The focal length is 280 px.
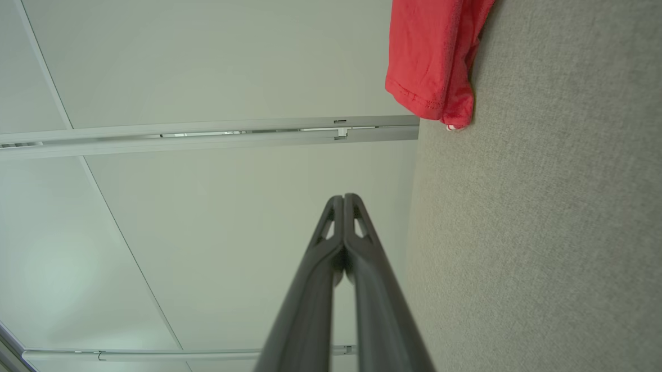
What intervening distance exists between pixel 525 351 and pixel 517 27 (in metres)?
0.207

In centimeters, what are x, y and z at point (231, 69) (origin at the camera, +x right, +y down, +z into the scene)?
(-20.9, -24.5, 57.8)

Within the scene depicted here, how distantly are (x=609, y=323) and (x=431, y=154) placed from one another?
20.4cm

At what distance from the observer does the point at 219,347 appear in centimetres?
102.0

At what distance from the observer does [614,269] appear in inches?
4.66

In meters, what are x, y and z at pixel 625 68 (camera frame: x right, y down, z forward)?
(0.121, -0.048, 0.104)

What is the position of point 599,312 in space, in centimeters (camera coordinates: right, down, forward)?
(13.0, 6.1, 12.7)

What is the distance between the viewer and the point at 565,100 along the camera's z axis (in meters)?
0.133

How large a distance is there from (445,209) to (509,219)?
91 millimetres

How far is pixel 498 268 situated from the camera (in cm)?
19.8

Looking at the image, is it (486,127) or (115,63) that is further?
(115,63)

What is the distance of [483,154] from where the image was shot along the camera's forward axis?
0.203m

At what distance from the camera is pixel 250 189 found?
715mm

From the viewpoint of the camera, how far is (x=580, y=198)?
0.131 metres

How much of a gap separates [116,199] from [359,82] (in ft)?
2.304

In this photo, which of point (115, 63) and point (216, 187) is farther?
point (216, 187)

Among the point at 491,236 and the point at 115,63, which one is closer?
the point at 491,236

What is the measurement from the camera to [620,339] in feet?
0.390

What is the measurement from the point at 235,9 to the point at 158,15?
150 mm

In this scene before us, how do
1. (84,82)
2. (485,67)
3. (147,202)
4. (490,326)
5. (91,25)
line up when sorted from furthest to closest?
(147,202) > (84,82) > (91,25) > (490,326) > (485,67)

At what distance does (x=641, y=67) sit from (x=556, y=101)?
40 mm

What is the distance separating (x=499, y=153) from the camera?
0.185 m

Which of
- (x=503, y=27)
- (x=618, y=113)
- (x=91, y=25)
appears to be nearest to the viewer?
(x=618, y=113)
